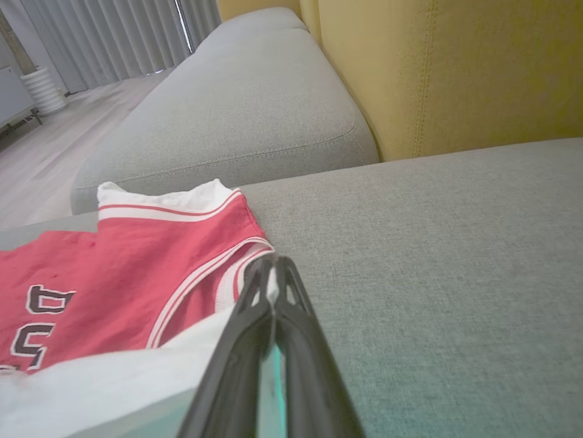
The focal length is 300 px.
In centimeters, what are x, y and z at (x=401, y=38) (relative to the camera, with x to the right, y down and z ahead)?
(13.4, -22.2, 39.1)

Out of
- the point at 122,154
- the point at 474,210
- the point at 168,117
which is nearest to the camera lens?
the point at 474,210

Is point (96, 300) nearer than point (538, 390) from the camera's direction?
No

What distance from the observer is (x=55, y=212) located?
1.159 metres

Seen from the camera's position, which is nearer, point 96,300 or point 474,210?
point 96,300

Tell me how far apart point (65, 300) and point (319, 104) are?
47.4 cm

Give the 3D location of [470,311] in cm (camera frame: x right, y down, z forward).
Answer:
(9.5, 4.9, 16.0)

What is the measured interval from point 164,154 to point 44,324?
1.188 feet

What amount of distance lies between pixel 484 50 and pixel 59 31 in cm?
410.8

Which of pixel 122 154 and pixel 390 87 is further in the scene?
pixel 122 154

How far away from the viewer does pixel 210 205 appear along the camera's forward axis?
270 mm

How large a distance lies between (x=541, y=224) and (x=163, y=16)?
373.1 cm

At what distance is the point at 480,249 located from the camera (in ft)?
0.635

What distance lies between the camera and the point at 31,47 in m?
2.838

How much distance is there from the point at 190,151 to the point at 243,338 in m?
0.471

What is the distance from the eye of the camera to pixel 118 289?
0.631ft

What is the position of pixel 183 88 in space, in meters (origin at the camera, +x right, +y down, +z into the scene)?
(-0.270, -0.323, 0.750)

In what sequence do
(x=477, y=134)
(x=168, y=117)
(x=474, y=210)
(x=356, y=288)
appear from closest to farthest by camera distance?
(x=356, y=288) < (x=474, y=210) < (x=477, y=134) < (x=168, y=117)

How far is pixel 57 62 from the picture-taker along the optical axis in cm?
314.9

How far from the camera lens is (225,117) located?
54.0cm

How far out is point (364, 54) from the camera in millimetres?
563

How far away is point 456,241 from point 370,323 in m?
0.087

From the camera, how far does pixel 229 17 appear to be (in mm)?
2337
